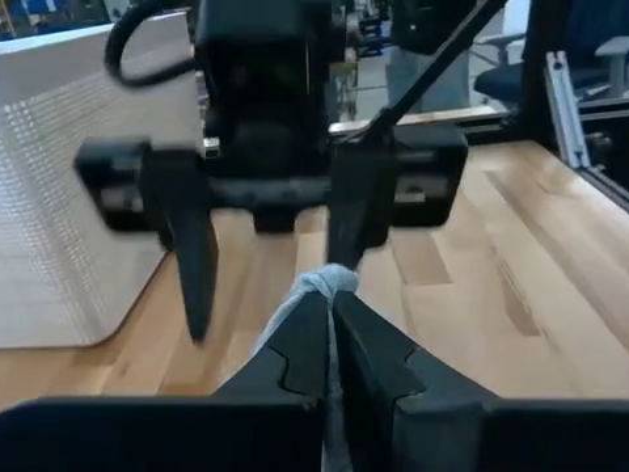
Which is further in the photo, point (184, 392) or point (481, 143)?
point (481, 143)

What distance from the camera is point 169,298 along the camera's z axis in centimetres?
37.5

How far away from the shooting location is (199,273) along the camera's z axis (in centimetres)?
17.9

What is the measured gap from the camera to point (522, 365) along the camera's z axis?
10.75 inches

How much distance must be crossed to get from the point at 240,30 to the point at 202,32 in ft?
0.049

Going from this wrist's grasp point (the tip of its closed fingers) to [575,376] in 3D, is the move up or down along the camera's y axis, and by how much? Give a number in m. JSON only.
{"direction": "down", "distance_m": 0.065}

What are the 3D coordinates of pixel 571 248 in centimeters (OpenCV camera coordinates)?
(22.0, 1.1, 37.3)

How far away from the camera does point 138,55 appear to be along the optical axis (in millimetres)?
374

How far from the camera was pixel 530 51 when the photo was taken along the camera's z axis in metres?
0.549

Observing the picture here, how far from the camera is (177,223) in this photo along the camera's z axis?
0.181 m

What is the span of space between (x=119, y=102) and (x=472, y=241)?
0.332 m

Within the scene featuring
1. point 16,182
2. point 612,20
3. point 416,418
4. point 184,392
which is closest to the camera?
point 416,418

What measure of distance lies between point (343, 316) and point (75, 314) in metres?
0.287

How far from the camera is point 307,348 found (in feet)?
0.241

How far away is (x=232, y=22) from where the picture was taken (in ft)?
0.521

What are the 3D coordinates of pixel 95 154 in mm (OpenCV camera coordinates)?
(-100, -37, 187)

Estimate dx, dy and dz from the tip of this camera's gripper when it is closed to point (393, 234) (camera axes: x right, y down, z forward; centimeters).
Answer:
(7.4, -2.2, 31.7)

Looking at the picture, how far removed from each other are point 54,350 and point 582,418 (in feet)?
1.253

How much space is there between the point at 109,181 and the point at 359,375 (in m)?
0.163

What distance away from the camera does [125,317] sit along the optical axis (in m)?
0.354

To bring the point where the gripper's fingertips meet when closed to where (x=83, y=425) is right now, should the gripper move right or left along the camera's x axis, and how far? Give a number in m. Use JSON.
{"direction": "left", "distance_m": 0.023}

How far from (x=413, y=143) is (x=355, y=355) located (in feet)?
0.417

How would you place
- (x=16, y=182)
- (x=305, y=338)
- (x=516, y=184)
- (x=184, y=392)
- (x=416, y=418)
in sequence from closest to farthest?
(x=416, y=418) < (x=305, y=338) < (x=16, y=182) < (x=184, y=392) < (x=516, y=184)

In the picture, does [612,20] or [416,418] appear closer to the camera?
[416,418]

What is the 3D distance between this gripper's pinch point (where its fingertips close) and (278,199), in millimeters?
101

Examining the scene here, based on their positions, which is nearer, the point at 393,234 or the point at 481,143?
the point at 393,234

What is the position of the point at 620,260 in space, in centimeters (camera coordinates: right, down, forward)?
(24.6, 2.0, 35.1)
